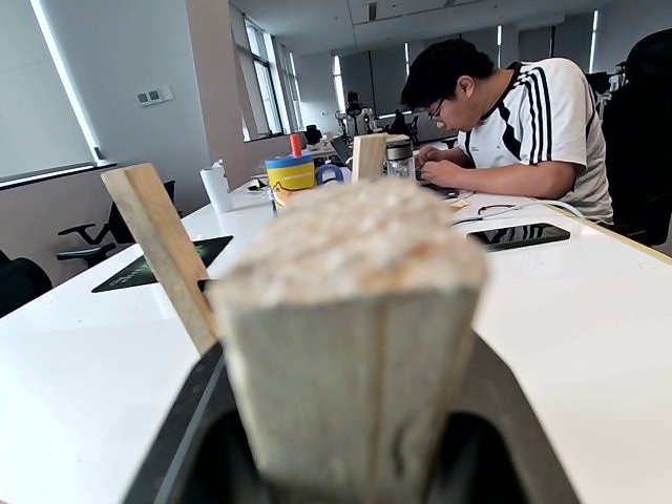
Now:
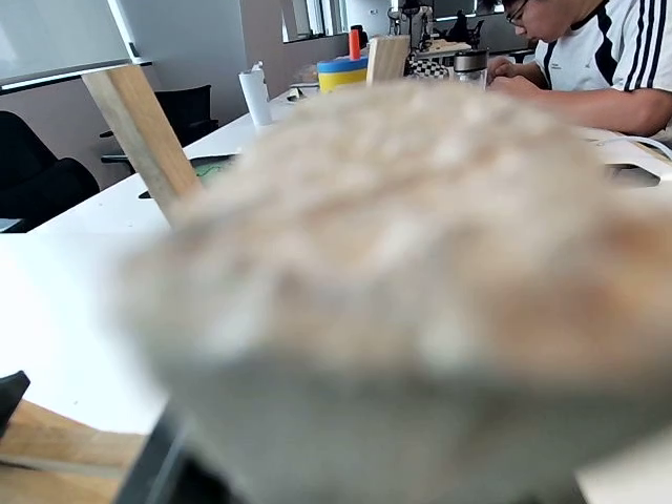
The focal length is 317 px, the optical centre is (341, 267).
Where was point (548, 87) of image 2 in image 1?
[472, 166]
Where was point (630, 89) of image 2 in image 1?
[534, 163]
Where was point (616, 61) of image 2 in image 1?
[520, 141]
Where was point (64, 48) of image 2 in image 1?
[27, 155]
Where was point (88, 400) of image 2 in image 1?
out of view
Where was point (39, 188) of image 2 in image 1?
out of view
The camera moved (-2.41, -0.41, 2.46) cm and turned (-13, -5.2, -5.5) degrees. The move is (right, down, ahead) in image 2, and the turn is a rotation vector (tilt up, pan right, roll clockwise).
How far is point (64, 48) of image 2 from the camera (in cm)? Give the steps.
Match in image 1: (27, 155)
Lens distortion: small
With the camera's turn undone = (27, 155) rotated by (13, 5.2, 5.5) degrees = (62, 49)
Disparity in x = 62 - 64 = -2 px, too small to triangulate
Depth: about 168.0 cm
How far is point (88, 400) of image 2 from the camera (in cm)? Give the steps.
Match in image 1: out of view, so can't triangulate
Depth: about 26.6 cm
